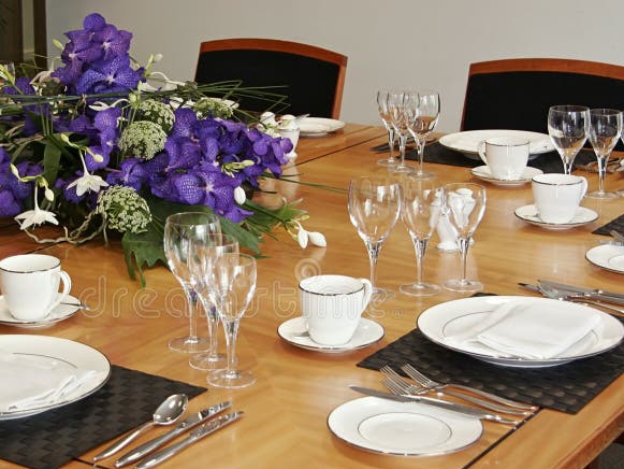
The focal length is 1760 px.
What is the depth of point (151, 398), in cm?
201.8
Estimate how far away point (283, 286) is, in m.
2.421
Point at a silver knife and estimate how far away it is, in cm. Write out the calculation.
Position in the image: (435, 402)
Opposite edges: (349, 385), (519, 422)
Size in the image = sqrt((519 - 349)^2 + (422 - 385)^2) = 174 px
Physical size ≈ 19.1 cm
Distance from the camera = focal length * physical size / size in the image = 1760 * 19.1 / 174 = 193.2 cm
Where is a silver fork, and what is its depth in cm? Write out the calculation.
Position in the image: (453, 393)
Opposite edges: (381, 372), (531, 414)
Size in the image = sqrt((531 - 381)^2 + (414 - 372)^2) = 156 px
Physical size ≈ 17.9 cm
Distance from the camera = focal length * physical size / size in the image = 1760 * 17.9 / 156 = 201.9 cm
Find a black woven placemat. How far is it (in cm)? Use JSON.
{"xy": [33, 430], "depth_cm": 194.5}
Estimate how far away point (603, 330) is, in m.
2.172
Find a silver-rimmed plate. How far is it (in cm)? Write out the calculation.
Position in the image: (403, 427)
Opposite edges: (328, 421), (481, 436)
Size in the image = sqrt((481 - 328)^2 + (436 - 421)^2) = 154 px
Physical size ≈ 16.8 cm
Distance from the camera = focal length * physical size / size in the image = 1760 * 16.8 / 154 = 192.0 cm
